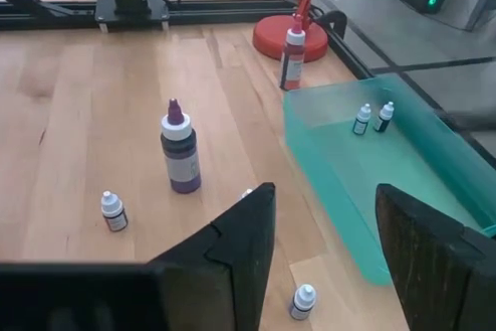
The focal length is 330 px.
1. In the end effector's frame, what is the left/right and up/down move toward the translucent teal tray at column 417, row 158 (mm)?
To line the gripper up with the translucent teal tray at column 417, row 158 in its own frame, it should move 163 mm to the right and 119 mm down.
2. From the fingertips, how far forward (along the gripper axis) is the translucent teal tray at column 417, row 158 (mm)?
In the gripper's forward direction, the gap from the tips to the translucent teal tray at column 417, row 158 measures 333 mm.
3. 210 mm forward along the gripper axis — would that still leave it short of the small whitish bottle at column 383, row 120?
Yes.
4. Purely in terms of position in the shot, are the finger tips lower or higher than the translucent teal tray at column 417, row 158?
In the shot, the finger tips appear lower than the translucent teal tray at column 417, row 158.
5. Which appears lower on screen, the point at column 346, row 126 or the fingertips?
In the image, the fingertips appear lower than the point at column 346, row 126.
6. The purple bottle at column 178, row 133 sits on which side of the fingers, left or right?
Measured against the claw, the purple bottle at column 178, row 133 lies left.
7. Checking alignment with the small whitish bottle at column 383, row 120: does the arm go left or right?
Relative to the end effector, the small whitish bottle at column 383, row 120 falls on the right.
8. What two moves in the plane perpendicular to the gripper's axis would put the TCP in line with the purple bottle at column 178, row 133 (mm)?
In gripper coordinates, pointing the fingers straight at the purple bottle at column 178, row 133 calls for a shift of 122 mm to the left and 40 mm down.
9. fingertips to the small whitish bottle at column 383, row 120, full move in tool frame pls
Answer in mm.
In the end effector's frame, the offset from the fingertips to the small whitish bottle at column 383, row 120 is 119 mm to the right, 73 mm down and 367 mm forward.
